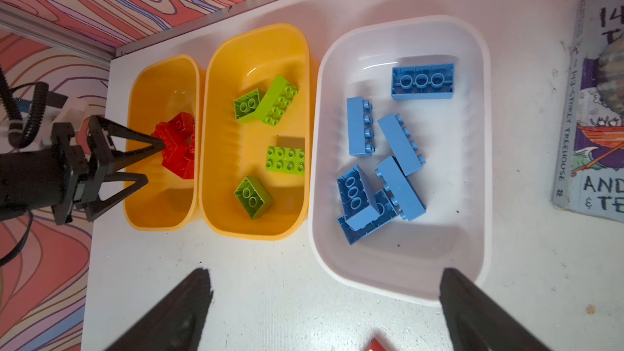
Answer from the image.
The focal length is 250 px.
**If this photo were turned upside down, would the book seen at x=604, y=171 show up to the right or left of the small lime green brick seen at x=256, y=200?**
Left.

**If a lamp at the camera lit two equally pale objects, which would get more light, the small lime green brick seen at x=256, y=200 or the book?**
The book.

**An instruction says 'move ___ from the book to reach the small lime green brick seen at x=256, y=200' in the camera's view. Which word would make it wrong, right or left?**
Right.

**In a depth map coloured red for near and blue for far, would the book be bluer than the small lime green brick seen at x=256, y=200?**
No.

